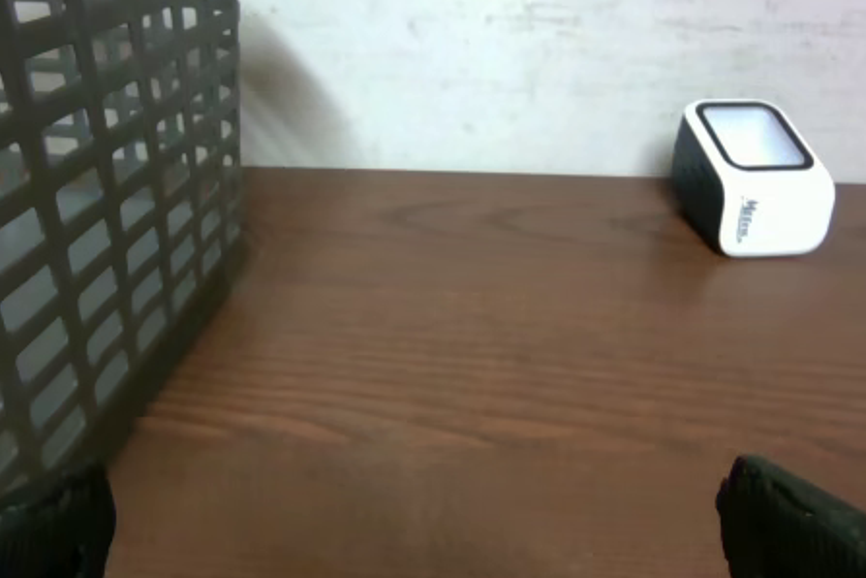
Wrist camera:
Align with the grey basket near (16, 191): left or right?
Left

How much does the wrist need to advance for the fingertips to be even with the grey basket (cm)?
12 cm

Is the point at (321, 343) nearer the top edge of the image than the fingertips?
Yes

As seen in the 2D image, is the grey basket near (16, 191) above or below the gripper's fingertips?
Above

